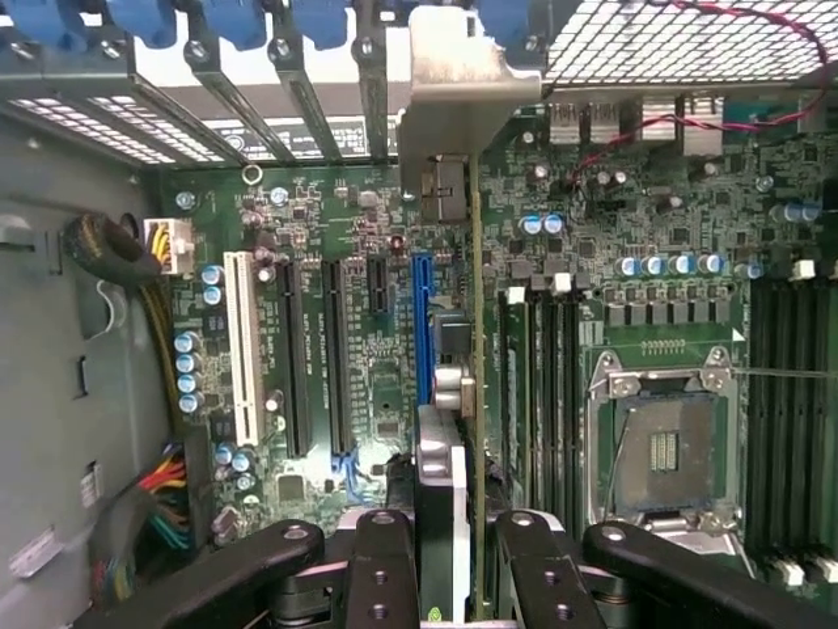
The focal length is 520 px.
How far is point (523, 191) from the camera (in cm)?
23.7
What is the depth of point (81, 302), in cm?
18.0
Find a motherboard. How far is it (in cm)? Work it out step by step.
Pixel: (656, 278)
Opposite edges: (176, 322), (826, 345)
Size in the image = √((826 - 176)² + (345 - 322)²) = 650 px
Physical size ≈ 30.9 cm
Distance from the camera = focal length × physical size / size in the image = 520 × 30.9 / 650 = 24.7 cm
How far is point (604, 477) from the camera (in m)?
0.250
